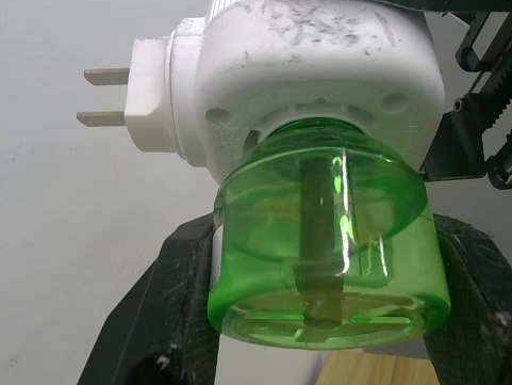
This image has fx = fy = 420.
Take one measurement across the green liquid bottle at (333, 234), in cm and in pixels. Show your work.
Physical size ≈ 3.7 cm
Endpoints: (216, 227), (436, 241)
Size in the image = √((436 − 216)² + (241 − 227)²) = 220 px
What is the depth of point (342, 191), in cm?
6.7
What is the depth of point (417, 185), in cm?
7.2
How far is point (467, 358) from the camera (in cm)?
6.6
